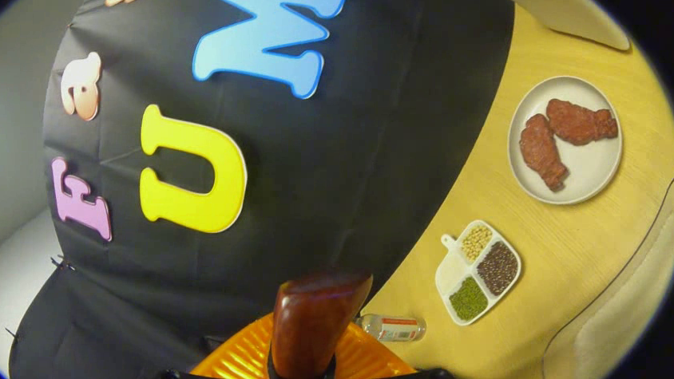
**Question:** What is the distance between the camera and the point at (496, 243)? No need to be exact. Tell me briefly.
**Answer:** It's 352mm away.

**Question:** Which is closest to the camera between the point at (504, 159) and the point at (358, 80)? Tell me briefly.
**Answer:** Pretty sure it's the point at (504, 159).

**Question:** Which lies at a shorter distance from the camera: the point at (301, 36) or the point at (220, 247)? Tell me briefly.
**Answer:** The point at (301, 36) is closer to the camera.

**Question:** For this photo, is the point at (381, 49) or the point at (154, 219) closer to the camera? Tell me briefly.
**Answer:** The point at (381, 49), it seems.

